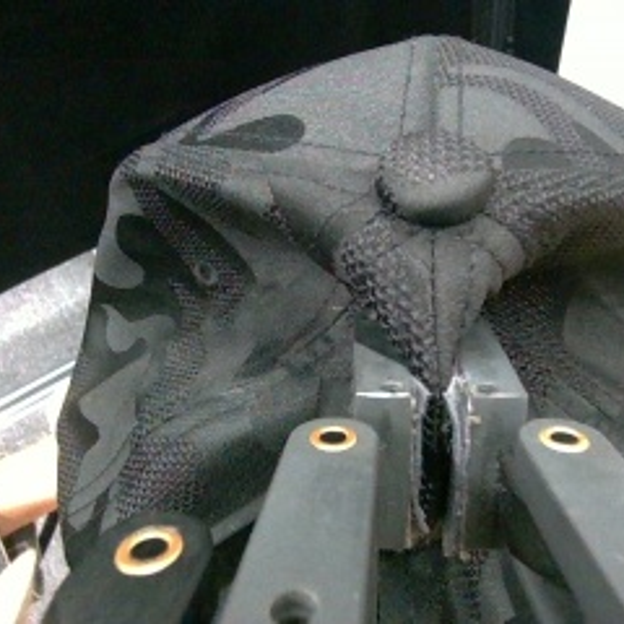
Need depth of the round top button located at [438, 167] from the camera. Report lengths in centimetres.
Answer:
About 9.5 centimetres from the camera.
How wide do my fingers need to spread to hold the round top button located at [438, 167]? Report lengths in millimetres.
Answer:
19 millimetres
